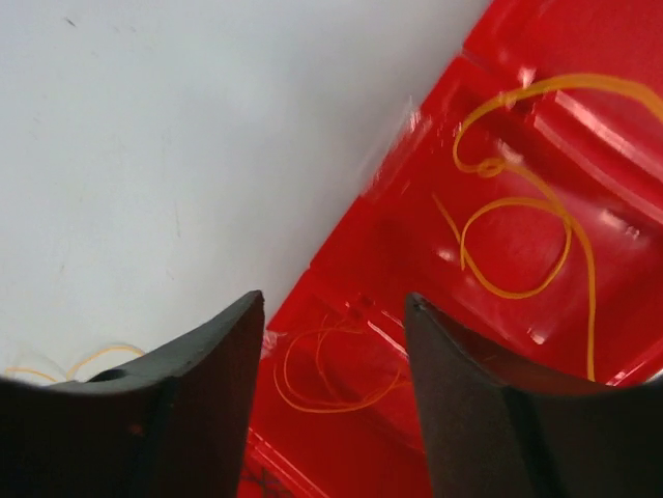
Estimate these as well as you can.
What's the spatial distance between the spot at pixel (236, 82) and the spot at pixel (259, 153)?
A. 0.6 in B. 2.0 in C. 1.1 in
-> B. 2.0 in
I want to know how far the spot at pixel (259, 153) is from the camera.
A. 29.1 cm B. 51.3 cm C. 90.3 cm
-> A. 29.1 cm
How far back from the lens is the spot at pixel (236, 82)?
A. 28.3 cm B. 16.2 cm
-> A. 28.3 cm
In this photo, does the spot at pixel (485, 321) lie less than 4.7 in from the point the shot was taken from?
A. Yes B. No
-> B. No
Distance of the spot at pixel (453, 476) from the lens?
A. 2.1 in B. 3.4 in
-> B. 3.4 in
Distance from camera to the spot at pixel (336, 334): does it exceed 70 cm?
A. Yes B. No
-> B. No
